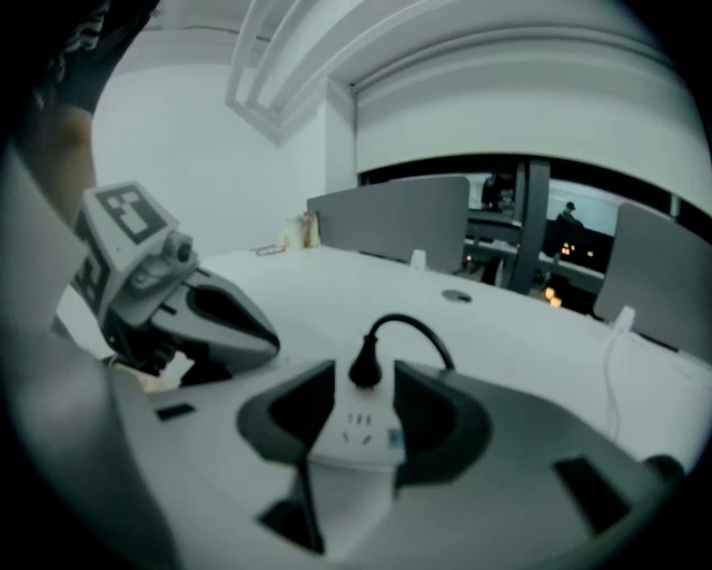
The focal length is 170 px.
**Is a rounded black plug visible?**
yes

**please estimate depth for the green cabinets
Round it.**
I don't see any green cabinets in this image.

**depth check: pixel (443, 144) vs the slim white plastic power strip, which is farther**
pixel (443, 144)

